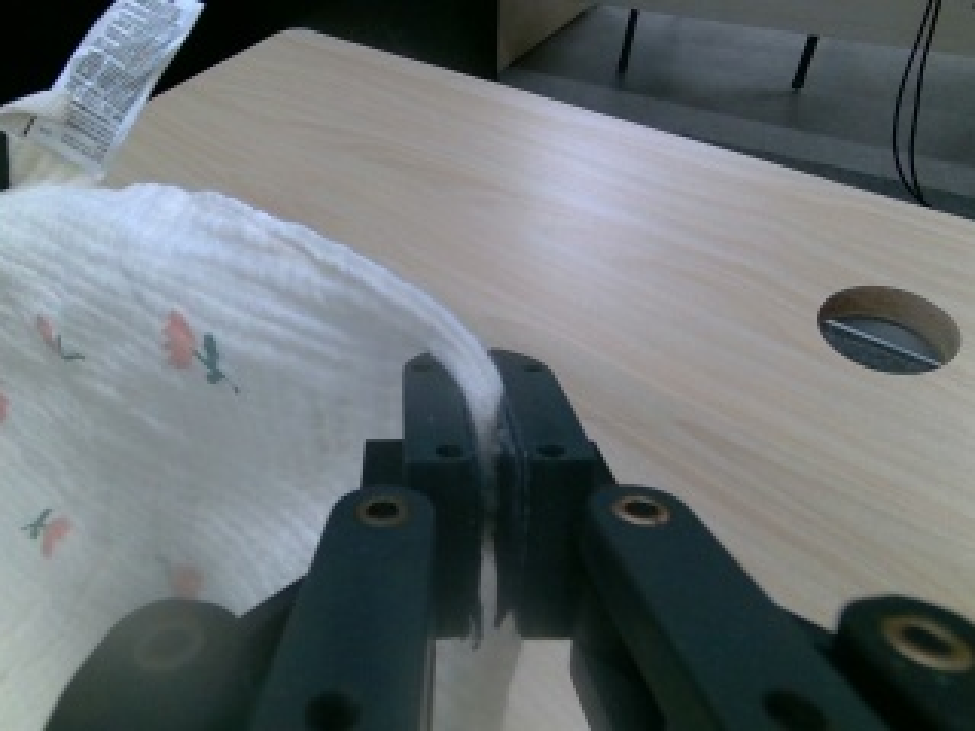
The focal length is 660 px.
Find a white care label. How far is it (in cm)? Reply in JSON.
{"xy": [129, 47], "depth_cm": 23.0}
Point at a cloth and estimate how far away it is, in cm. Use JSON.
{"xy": [202, 339], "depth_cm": 17.0}
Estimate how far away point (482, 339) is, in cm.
30.5
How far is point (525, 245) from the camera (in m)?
0.344
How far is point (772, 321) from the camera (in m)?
0.280
